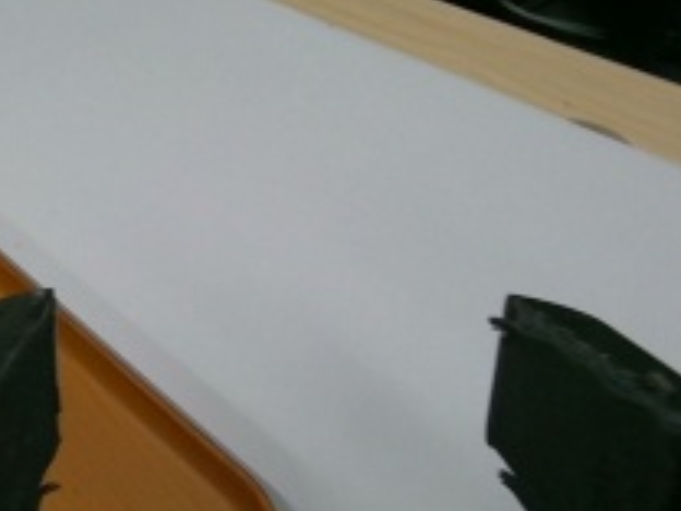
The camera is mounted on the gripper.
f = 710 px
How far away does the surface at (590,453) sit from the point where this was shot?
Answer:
Approximately 8.3 centimetres
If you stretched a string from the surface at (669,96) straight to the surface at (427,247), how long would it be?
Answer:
Approximately 17.8 centimetres
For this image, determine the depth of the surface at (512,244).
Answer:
Approximately 30.0 centimetres
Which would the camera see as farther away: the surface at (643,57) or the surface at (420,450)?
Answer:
The surface at (643,57)
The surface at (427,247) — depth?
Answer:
Approximately 29.6 centimetres
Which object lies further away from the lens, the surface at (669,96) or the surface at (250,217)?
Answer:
The surface at (669,96)
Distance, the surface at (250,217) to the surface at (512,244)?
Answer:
Approximately 10.5 centimetres
